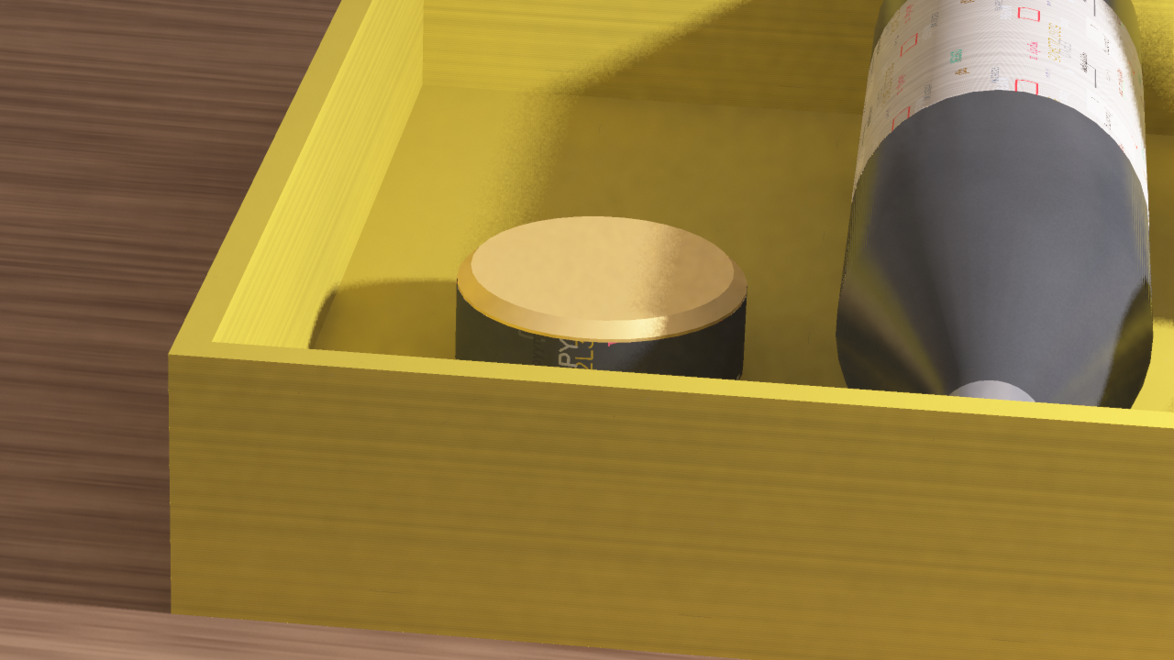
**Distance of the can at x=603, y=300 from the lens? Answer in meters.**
The camera is separated from the can at x=603, y=300 by 1.18 metres.

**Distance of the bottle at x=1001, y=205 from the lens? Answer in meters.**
The camera is separated from the bottle at x=1001, y=205 by 1.12 metres.

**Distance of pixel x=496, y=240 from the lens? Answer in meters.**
The camera is separated from pixel x=496, y=240 by 1.22 metres.

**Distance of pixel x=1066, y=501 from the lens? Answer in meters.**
The camera is separated from pixel x=1066, y=501 by 1.04 metres.

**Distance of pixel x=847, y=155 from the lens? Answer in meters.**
The camera is separated from pixel x=847, y=155 by 1.38 metres.

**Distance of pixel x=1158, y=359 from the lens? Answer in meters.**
The camera is separated from pixel x=1158, y=359 by 1.24 metres.

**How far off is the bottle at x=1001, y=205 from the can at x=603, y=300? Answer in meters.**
distance from the can at x=603, y=300 to the bottle at x=1001, y=205 is roughly 0.13 metres

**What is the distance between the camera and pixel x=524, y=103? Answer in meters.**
The camera's distance to pixel x=524, y=103 comes out to 1.42 metres.

